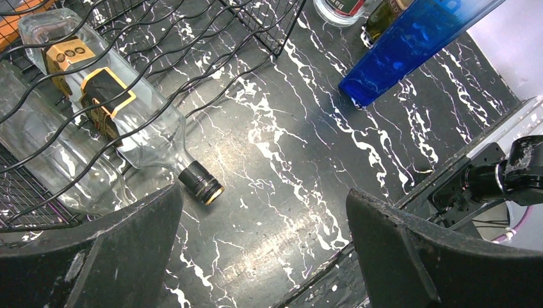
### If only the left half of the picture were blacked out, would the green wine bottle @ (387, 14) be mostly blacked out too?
no

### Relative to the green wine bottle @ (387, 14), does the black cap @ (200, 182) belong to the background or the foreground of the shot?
the foreground

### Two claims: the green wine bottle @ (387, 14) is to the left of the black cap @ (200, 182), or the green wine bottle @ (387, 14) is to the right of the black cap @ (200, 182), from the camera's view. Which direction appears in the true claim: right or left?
right

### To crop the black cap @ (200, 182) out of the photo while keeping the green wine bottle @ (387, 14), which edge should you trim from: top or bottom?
bottom

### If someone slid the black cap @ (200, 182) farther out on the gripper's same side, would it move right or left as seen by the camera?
left

